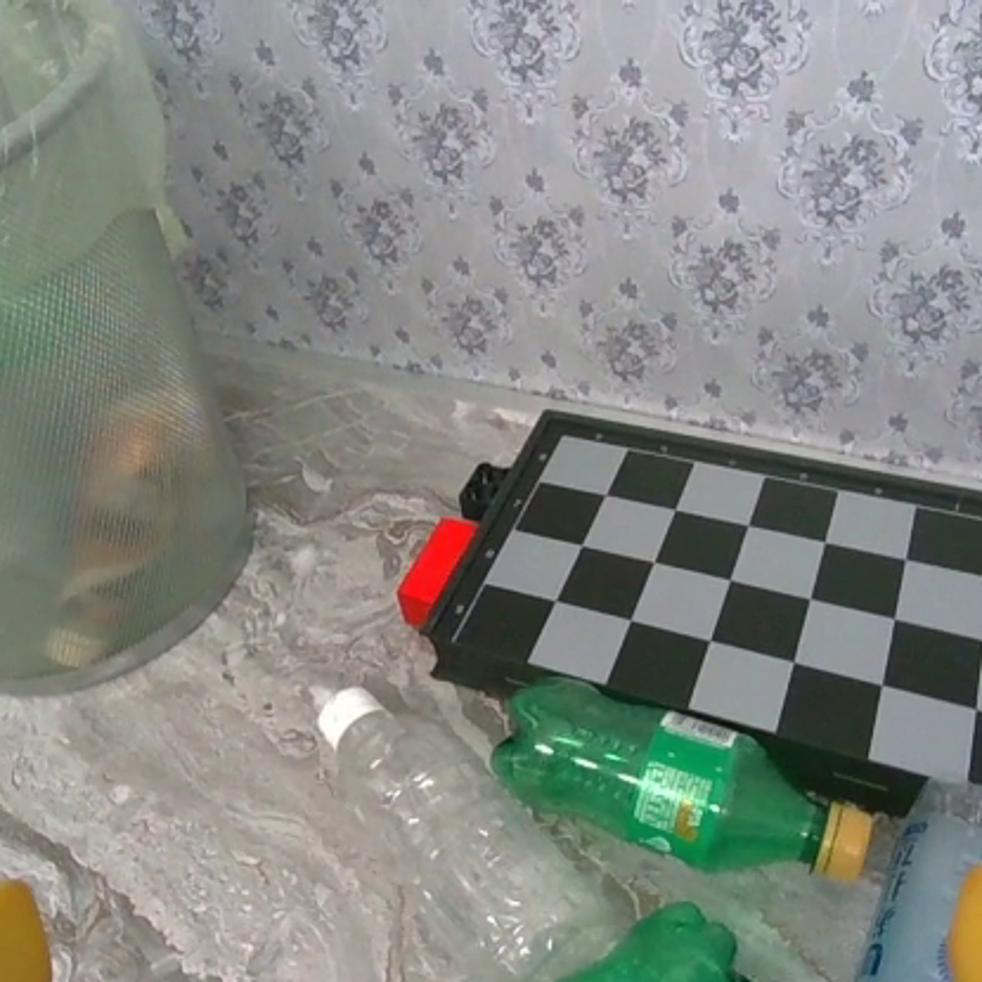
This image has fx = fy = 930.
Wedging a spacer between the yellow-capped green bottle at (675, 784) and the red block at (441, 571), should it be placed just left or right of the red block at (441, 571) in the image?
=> Right.
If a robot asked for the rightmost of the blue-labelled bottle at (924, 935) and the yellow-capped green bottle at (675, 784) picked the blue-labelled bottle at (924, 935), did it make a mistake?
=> No.
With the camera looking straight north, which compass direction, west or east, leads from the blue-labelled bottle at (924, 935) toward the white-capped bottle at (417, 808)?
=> West.
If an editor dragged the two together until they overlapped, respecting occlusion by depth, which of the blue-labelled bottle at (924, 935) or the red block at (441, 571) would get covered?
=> The red block.
